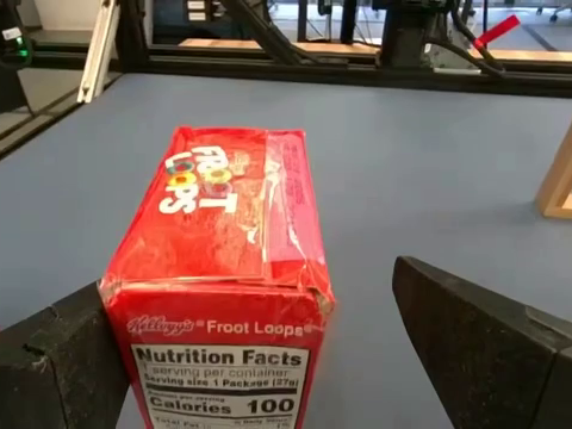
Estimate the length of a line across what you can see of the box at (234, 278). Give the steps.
Physical span: about 4.3 cm
Edge pixels: (103, 278), (328, 278)
Span in the image = 328 - 103 = 225 px
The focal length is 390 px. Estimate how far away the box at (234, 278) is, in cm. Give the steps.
Depth = focal length * physical span / span in the image = 390 * 4.3 / 225 = 7.5 cm
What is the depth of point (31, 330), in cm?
6.6
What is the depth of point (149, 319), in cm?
7.4
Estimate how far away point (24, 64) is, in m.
0.608
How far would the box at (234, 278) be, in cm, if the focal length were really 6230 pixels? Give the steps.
Depth = focal length * physical span / span in the image = 6230 * 4.3 / 225 = 119.1 cm
